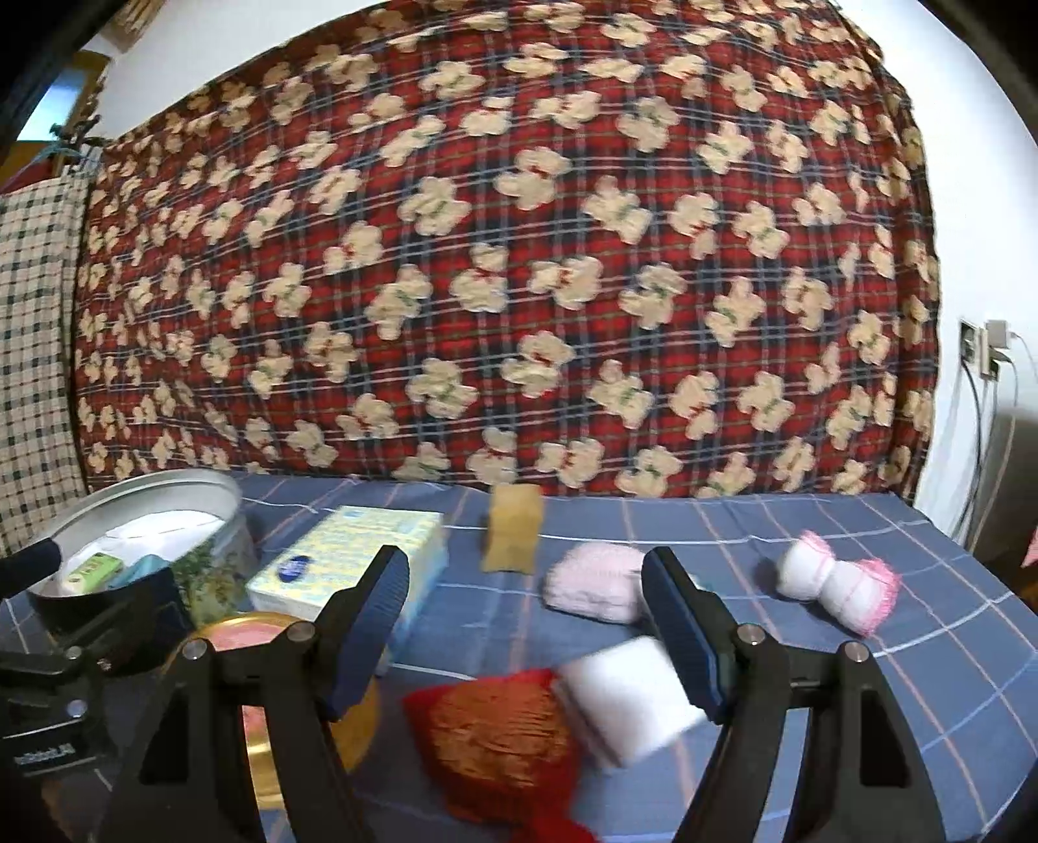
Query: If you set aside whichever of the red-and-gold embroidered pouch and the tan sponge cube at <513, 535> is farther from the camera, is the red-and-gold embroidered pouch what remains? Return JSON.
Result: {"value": "yes"}
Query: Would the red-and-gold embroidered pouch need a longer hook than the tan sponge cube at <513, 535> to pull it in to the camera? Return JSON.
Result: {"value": "no"}
